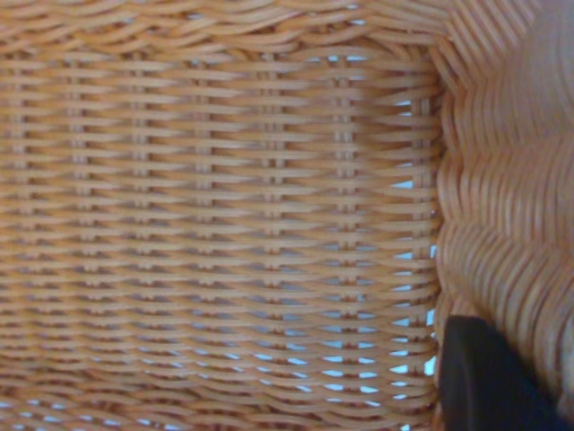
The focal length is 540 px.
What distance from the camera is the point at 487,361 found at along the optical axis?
0.335 ft

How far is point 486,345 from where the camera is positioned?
0.355 feet

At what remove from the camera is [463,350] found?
4.24 inches

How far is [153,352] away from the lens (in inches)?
8.87

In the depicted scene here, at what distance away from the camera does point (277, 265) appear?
209 millimetres

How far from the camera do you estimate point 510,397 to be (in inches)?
3.60

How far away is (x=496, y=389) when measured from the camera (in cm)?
9.4
